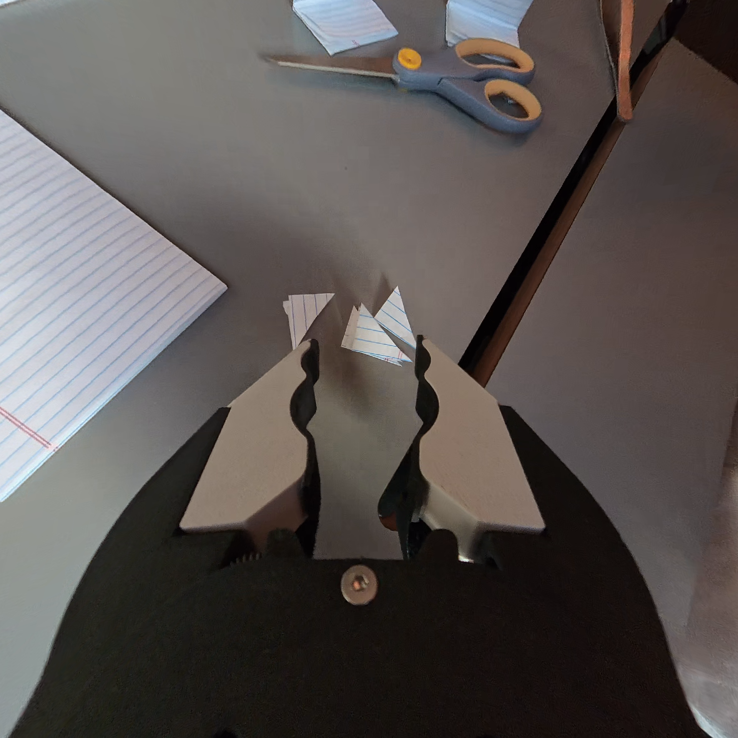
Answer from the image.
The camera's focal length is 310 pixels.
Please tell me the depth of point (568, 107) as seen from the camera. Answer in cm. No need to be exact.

26 cm

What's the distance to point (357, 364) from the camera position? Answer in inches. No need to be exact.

7 in

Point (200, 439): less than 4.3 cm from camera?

No

